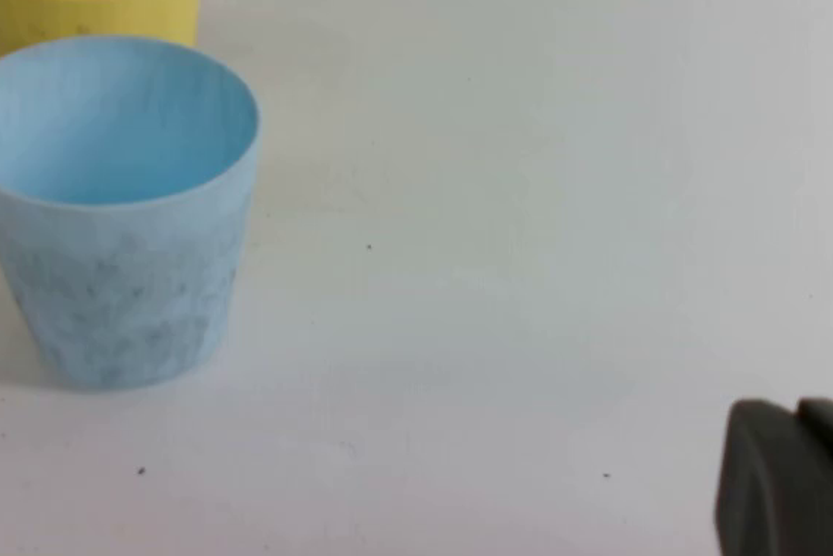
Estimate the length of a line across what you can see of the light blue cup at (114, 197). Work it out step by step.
Real size ≈ 10.6 cm
Endpoints: (114, 37), (114, 388)
Apparent size = 388 - 37 = 351 px
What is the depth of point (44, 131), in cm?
26.7
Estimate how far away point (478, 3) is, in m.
0.508
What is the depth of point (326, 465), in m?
0.272
